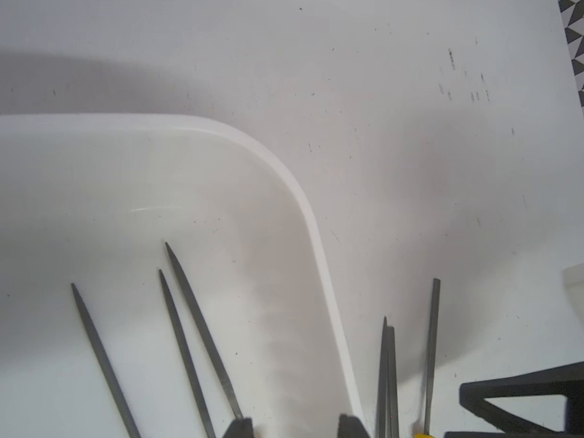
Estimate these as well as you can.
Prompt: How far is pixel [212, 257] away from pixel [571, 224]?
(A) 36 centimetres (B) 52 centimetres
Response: (B) 52 centimetres

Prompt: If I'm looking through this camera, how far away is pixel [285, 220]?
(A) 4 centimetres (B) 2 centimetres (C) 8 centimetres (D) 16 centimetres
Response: (D) 16 centimetres

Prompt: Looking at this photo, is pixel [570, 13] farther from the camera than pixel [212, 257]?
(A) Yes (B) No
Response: (A) Yes

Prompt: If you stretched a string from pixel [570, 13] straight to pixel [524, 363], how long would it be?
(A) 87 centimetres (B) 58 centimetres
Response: (B) 58 centimetres

